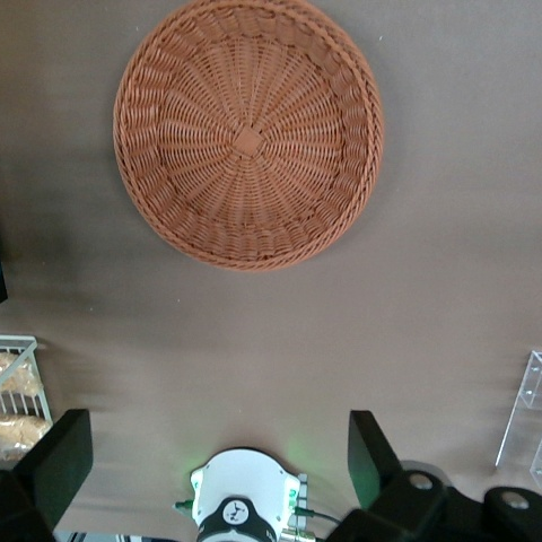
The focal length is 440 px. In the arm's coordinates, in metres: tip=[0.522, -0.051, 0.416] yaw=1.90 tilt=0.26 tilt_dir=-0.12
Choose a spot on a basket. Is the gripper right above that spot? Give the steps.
Basket: at (248, 117)
Where the gripper would land: (280, 192)
Gap right in the picture ≈ -0.036 m
Gap up in the picture ≈ 0.085 m
Picture right, in the arm's axes = (cos(yaw), sin(yaw)) = (cos(1.90), sin(1.90)) = (-0.323, 0.946)
Picture up, in the arm's axes = (-sin(yaw), cos(yaw)) = (-0.946, -0.323)
Move = gap right × picture right + gap up × picture up = -0.036 × (-0.323, 0.946) + 0.085 × (-0.946, -0.323) = (-0.069, -0.062) m
Target = tip + move = (0.522, -0.051) + (-0.069, -0.062) = (0.453, -0.113) m
Distance to move = √((-0.069)² + (-0.062)²) = 0.093 m
Lined up (within 0.02 m)? 0.093 ≥ 0.02, so no
